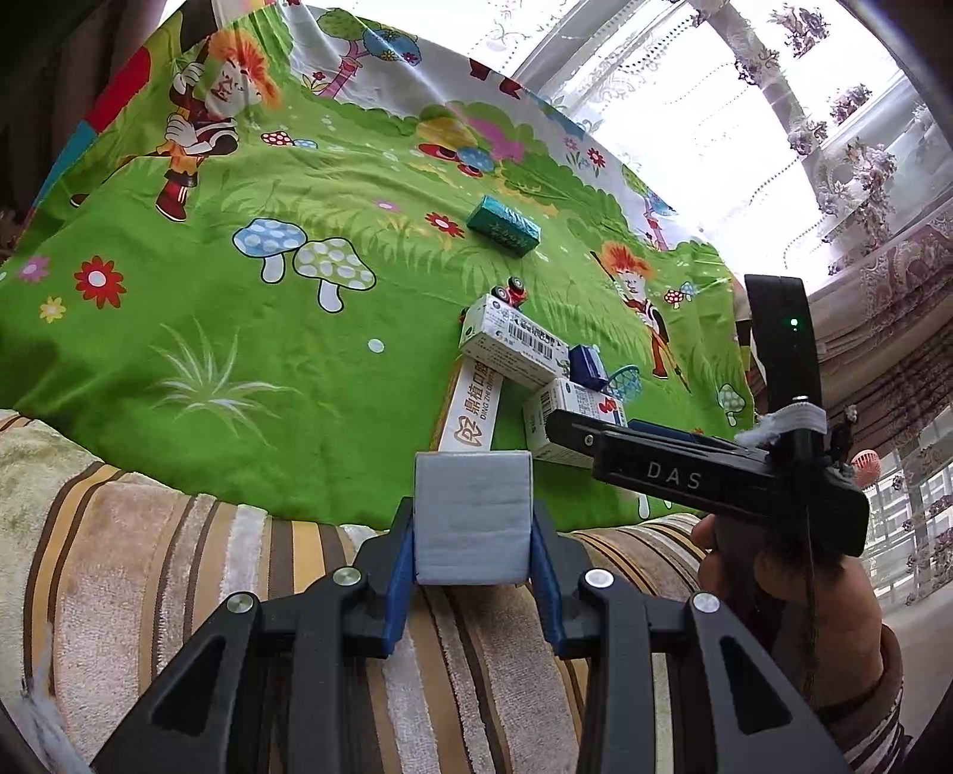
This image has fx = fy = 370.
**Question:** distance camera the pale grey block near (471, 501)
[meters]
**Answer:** The depth of the pale grey block near (471, 501) is 0.10 m.

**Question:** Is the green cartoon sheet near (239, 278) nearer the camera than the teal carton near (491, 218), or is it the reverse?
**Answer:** Comparing the green cartoon sheet near (239, 278) with the teal carton near (491, 218), the nearer to the camera is the green cartoon sheet.

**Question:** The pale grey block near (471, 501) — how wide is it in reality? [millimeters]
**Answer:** To grasp the pale grey block near (471, 501), the gripper must open about 34 mm.

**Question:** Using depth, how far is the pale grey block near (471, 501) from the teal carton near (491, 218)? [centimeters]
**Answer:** Going straight from the pale grey block near (471, 501) to the teal carton near (491, 218) covers 30 cm.

